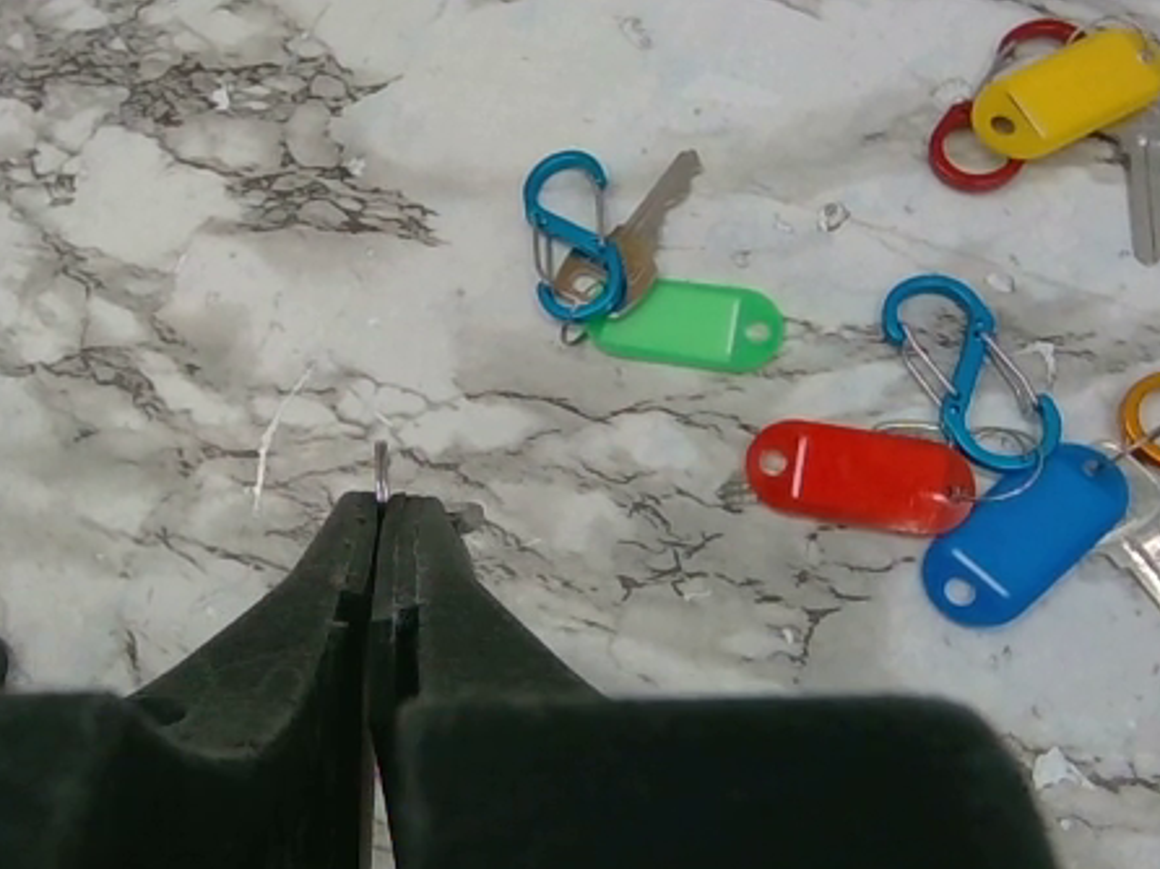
Bucketing x into two bins where bin 0 is the right half, which does the blue clip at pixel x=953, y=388 fall in, column 0 or column 1?
a) column 0
b) column 1
a
Which way, left or right, should the silver metal key at pixel x=1153, y=133 be pushed, as seen from the camera, to bring it to the middle of the picture?
a) left
b) right
a
Asked which side of the silver metal key at pixel x=1153, y=133 the blue clip is on, which answer would be a lie, right or left?
a) left
b) right
b
